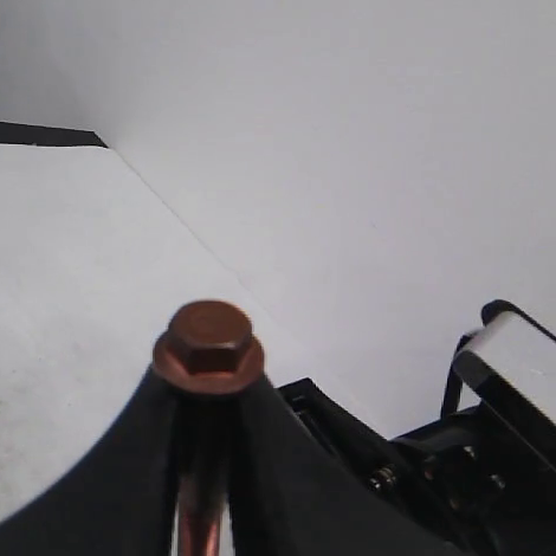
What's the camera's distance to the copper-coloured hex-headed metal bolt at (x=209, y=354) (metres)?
Around 0.103 metres
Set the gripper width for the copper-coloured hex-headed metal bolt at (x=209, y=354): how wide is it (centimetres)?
Around 2.0 centimetres
